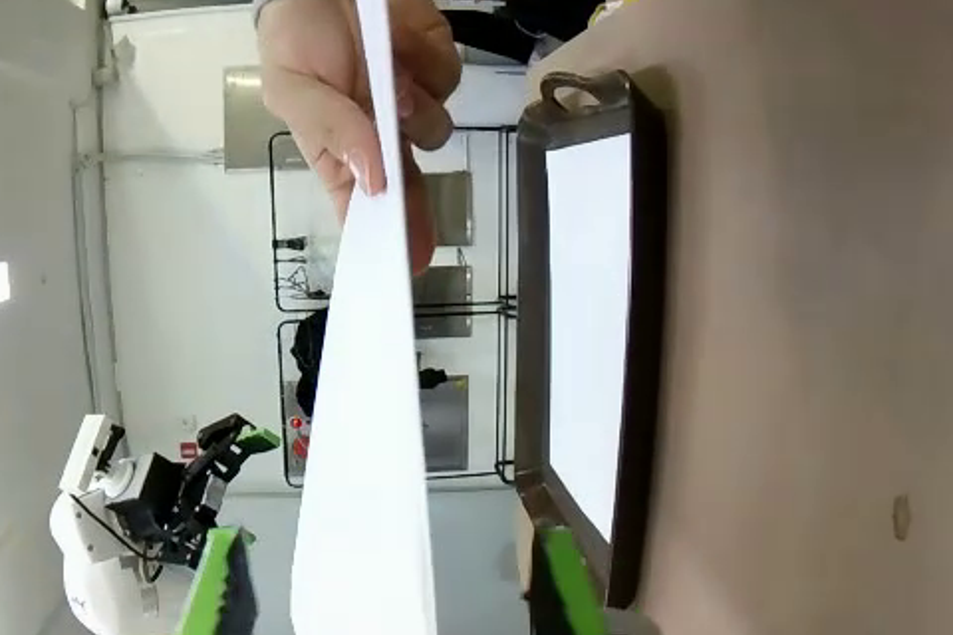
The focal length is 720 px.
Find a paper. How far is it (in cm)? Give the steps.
Location: (590, 177)
Edges: (588, 143), (588, 516)
Apparent size = 516 - 143 = 373 px
Real size ≈ 29.9 cm
Depth = focal length * real size / apparent size = 720 * 29.9 / 373 = 57.7 cm
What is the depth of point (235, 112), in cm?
408.6
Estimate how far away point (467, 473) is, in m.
4.678
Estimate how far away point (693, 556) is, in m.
0.379
